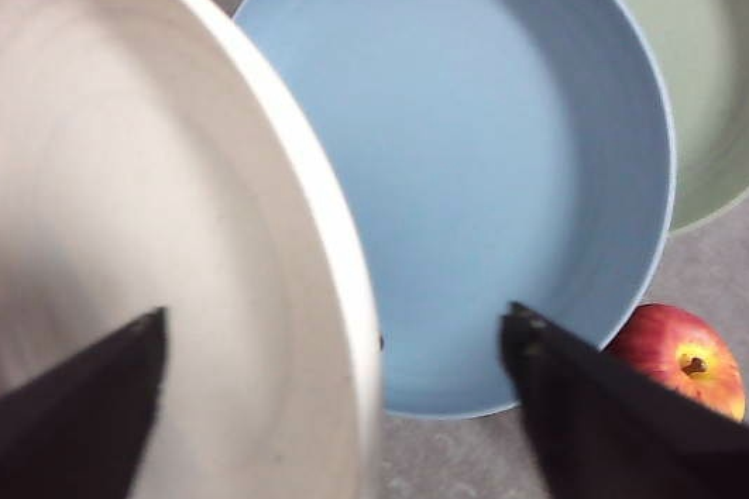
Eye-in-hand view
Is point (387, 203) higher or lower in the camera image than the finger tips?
higher

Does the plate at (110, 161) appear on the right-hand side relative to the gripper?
no

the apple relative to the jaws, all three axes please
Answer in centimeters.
right 15.5, down 9.9 and forward 14.4

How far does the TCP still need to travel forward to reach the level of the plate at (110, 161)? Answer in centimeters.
7.1

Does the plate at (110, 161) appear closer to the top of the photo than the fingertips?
yes

